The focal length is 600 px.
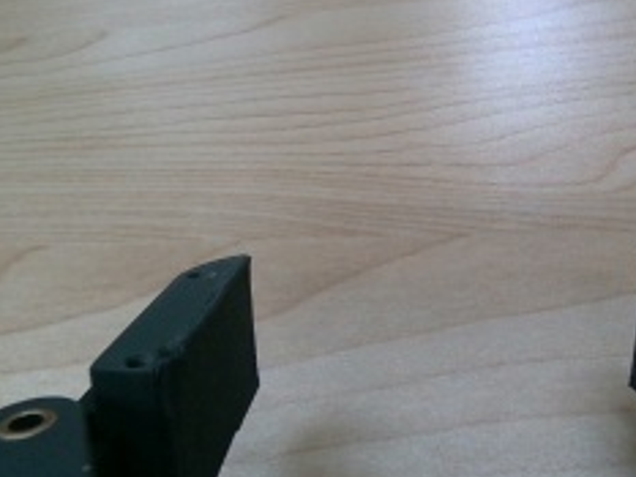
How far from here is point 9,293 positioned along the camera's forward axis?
0.516 feet

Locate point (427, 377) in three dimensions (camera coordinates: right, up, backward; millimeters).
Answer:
(22, -28, -115)

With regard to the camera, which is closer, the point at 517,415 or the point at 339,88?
the point at 517,415

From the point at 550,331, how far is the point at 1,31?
0.752 ft

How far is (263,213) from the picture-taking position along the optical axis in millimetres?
153

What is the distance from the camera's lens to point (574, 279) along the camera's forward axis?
0.393ft

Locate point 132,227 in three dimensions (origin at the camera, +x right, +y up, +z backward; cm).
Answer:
(-4.7, 0.3, -16.1)

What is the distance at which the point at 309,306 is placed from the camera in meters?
0.132

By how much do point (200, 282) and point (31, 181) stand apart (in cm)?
11.5

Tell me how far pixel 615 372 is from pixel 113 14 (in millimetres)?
211

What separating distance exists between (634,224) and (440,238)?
0.043 metres

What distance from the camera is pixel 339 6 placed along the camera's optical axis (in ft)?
0.664

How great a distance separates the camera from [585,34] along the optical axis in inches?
6.53

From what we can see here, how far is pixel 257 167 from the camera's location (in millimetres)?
164

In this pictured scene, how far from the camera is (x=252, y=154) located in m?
0.168

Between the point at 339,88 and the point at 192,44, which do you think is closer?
the point at 339,88

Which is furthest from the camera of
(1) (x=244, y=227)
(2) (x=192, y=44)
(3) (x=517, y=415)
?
(2) (x=192, y=44)

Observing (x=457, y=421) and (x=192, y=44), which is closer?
(x=457, y=421)

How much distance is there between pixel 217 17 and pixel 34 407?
0.174m

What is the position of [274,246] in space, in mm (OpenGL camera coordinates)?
(-10, -2, -145)

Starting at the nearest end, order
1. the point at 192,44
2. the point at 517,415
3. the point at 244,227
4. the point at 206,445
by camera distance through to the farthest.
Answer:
the point at 206,445
the point at 517,415
the point at 244,227
the point at 192,44

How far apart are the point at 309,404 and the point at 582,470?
0.173ft

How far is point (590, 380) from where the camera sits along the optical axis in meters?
0.107
